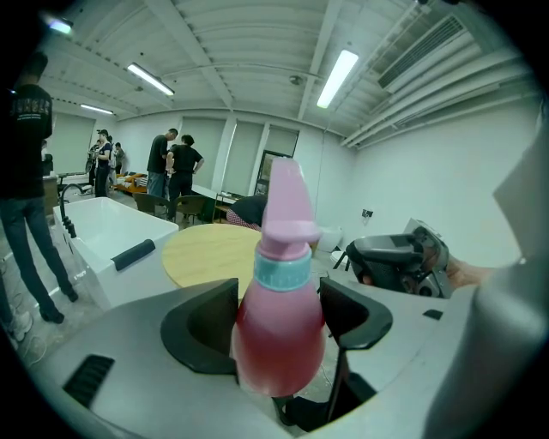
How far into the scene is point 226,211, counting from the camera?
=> 2.1 m
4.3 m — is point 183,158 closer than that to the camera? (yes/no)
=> yes
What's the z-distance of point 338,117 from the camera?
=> 2.0 m
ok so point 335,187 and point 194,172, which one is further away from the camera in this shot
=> point 335,187
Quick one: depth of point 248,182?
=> 3.0 m
